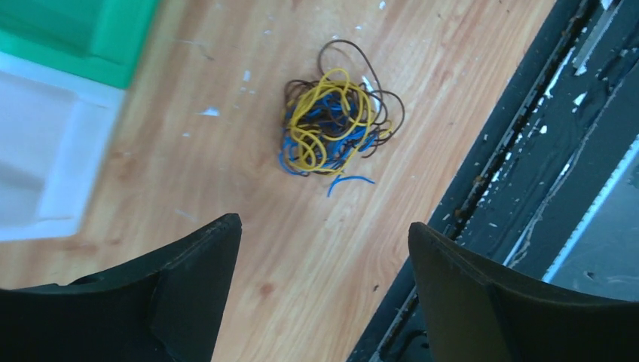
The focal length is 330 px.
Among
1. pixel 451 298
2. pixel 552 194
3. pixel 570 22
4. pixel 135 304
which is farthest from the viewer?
pixel 552 194

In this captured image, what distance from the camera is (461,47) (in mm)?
284

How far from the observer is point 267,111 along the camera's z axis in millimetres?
276

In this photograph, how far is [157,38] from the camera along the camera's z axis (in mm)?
250

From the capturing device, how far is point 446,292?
0.102m

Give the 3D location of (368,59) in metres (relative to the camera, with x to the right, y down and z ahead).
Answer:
(0.037, -0.106, 0.276)

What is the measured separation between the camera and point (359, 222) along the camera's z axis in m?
0.313

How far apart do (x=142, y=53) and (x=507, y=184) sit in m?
0.351

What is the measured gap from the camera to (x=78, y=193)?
238mm

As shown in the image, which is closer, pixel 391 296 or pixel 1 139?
pixel 1 139

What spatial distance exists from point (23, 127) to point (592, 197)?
1.732 feet

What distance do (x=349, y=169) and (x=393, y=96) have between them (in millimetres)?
75

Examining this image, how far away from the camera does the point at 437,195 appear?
1.040 feet

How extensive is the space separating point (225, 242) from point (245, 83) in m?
0.176

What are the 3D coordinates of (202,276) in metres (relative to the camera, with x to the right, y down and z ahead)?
(-0.040, 0.030, 0.105)

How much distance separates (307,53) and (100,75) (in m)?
0.149

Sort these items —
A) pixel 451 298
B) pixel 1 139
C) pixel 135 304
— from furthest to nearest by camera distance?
pixel 1 139
pixel 451 298
pixel 135 304

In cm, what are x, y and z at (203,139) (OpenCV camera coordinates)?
(-10.2, -3.8, 27.4)

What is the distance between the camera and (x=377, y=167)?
11.87 inches

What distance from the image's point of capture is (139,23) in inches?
8.54

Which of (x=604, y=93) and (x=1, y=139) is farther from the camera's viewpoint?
(x=604, y=93)

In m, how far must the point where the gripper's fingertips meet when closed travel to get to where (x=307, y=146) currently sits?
0.101

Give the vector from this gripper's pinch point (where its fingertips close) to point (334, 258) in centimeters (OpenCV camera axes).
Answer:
(0.9, 5.4, 16.9)

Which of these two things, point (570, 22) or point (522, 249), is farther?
point (522, 249)

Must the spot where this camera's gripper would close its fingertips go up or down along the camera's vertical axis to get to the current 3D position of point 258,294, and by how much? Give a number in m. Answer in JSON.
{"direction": "down", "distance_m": 0.089}

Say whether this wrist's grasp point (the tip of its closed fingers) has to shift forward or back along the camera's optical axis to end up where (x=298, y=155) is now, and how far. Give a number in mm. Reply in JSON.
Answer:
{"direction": "forward", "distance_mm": 103}

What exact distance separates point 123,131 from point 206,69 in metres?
0.085
